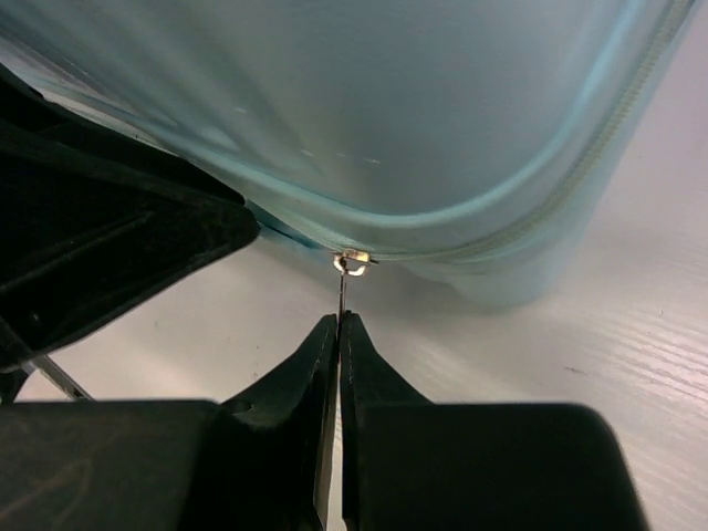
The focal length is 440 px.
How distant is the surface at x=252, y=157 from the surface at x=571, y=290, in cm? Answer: 17.4
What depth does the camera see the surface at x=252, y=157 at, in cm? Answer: 11.5
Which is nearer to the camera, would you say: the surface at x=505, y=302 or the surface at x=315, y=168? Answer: surface at x=315, y=168
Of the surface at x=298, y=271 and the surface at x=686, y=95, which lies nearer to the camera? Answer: surface at x=686, y=95
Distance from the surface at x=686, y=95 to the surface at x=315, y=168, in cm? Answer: 21.6
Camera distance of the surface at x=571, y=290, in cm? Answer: 21.7
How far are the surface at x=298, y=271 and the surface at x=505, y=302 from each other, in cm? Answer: 13.2
